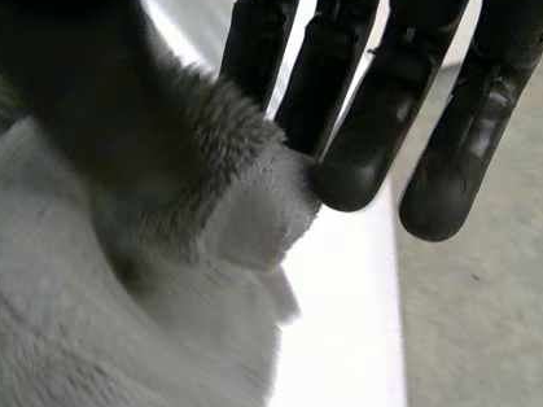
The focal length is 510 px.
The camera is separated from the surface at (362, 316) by 0.512 meters.
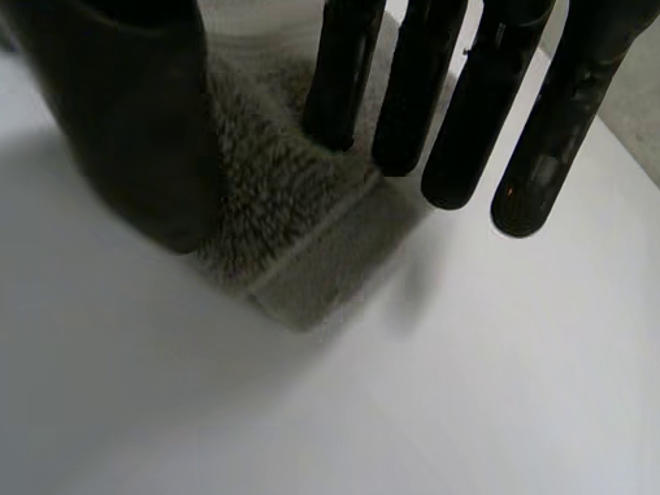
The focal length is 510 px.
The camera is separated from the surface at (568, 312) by 0.241 meters.
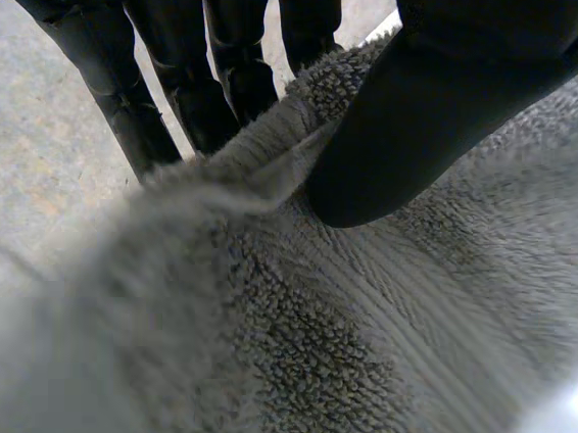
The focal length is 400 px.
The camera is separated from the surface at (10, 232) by 0.564 meters.
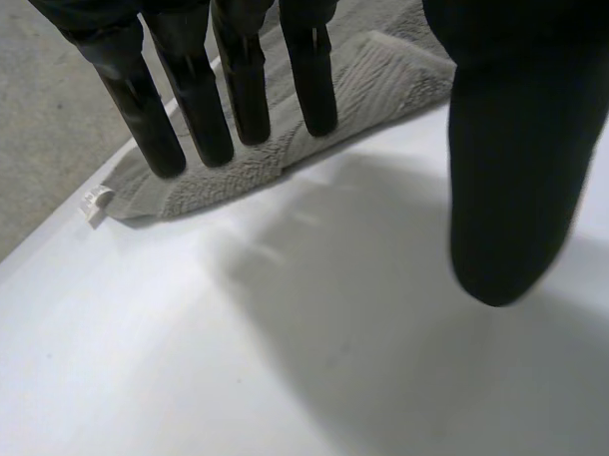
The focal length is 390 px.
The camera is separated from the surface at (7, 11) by 0.526 meters.
